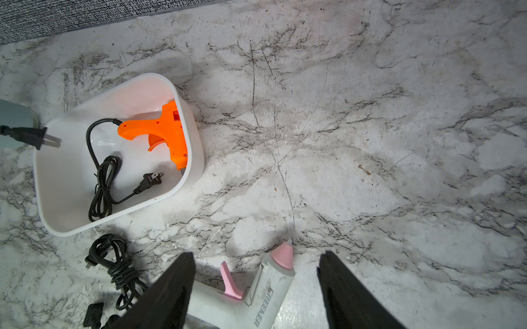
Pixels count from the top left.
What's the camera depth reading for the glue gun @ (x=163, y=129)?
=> ~28.2 centimeters
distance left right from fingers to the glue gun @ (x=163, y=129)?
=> left: 14.5 centimeters
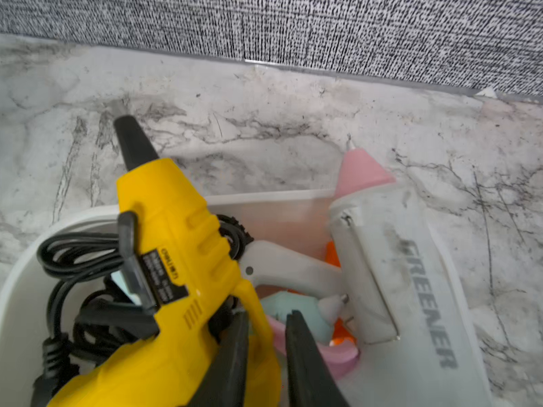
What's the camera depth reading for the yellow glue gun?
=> ~8.2 centimeters
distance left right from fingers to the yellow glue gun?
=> left: 3.2 centimeters
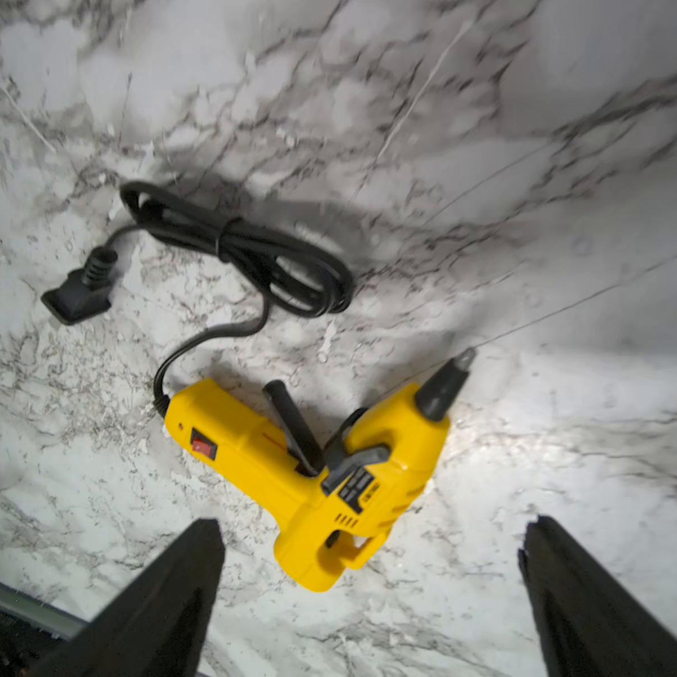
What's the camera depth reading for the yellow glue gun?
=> ~15.0 centimeters
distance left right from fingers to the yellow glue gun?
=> left: 1.6 centimeters
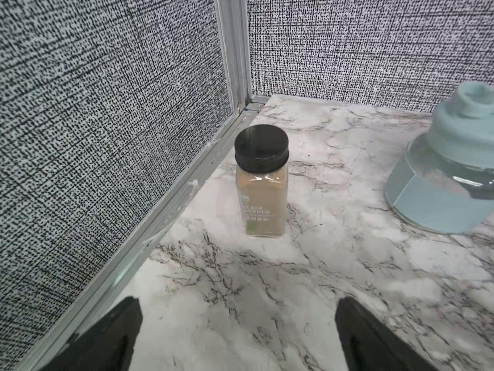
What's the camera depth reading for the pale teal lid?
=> ~14.1 centimeters
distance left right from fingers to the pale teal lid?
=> right: 16.5 centimeters
